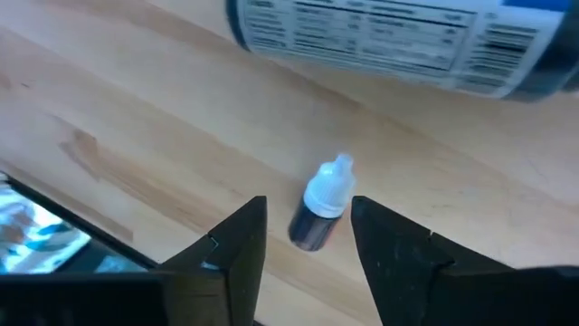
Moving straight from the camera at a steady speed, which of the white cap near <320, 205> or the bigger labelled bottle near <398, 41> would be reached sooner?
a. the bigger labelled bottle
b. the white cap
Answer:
a.
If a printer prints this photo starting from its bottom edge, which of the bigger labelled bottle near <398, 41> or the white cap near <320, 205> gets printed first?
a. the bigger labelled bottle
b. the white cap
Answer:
b.
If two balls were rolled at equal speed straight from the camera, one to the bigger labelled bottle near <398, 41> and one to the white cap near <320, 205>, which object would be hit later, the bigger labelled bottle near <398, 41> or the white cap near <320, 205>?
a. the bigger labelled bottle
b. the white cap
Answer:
b.
